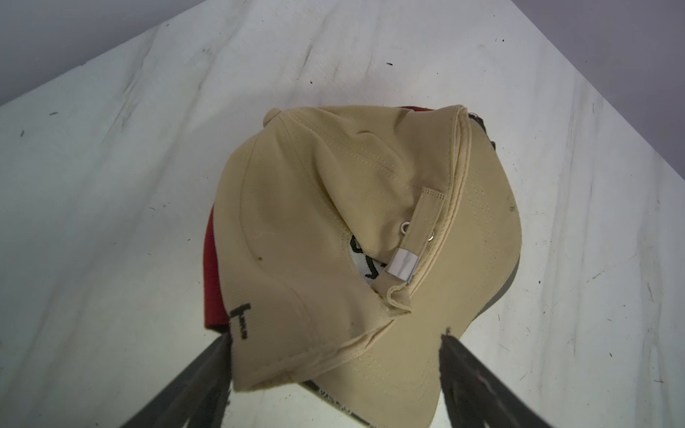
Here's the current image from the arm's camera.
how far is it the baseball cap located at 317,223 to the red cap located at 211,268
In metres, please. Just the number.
0.076
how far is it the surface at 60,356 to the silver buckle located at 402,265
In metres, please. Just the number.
0.265
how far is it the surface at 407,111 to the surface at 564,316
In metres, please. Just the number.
0.271
